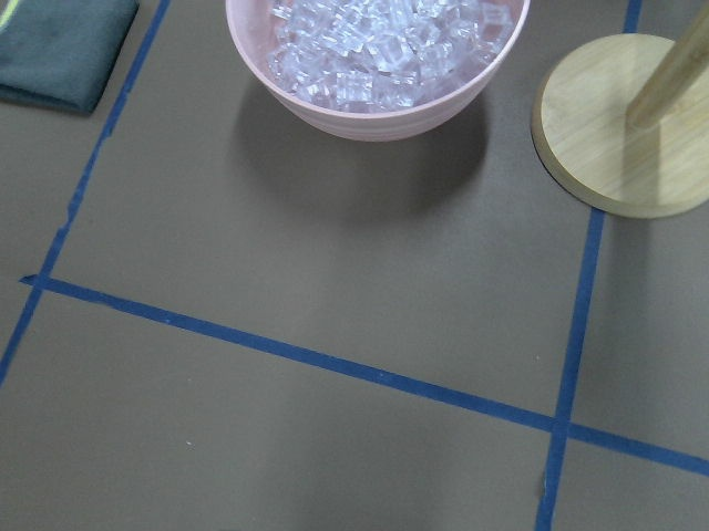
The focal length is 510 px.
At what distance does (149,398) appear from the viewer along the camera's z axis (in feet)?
1.219

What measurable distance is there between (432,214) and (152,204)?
0.224m

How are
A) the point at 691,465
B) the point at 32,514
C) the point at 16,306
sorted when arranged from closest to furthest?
1. the point at 691,465
2. the point at 32,514
3. the point at 16,306

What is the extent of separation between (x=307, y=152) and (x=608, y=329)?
0.857 feet

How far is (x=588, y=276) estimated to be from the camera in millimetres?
369

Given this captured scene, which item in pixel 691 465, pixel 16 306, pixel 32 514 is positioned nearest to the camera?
pixel 691 465

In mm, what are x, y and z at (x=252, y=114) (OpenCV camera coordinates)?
(-87, -125, 428)

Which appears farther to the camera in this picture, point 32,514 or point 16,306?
point 16,306

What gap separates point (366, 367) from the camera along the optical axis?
1.197 feet

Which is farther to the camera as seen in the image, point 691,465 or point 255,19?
point 255,19

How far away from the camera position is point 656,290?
0.362 metres

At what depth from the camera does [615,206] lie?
376 millimetres

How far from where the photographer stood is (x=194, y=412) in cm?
36.7

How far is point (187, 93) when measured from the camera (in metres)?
0.439

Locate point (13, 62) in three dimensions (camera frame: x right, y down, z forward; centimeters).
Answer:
(-28.7, -16.9, 42.8)

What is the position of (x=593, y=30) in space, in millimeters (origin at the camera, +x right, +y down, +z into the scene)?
(196, -193, 423)

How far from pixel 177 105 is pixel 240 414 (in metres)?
0.262

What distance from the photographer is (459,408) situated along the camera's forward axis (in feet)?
1.155

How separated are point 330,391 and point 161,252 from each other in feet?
0.563

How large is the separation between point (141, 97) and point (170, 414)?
0.267 meters

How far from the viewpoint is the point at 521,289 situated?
370mm

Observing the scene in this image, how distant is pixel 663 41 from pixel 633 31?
26mm

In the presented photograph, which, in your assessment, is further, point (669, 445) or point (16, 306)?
point (16, 306)
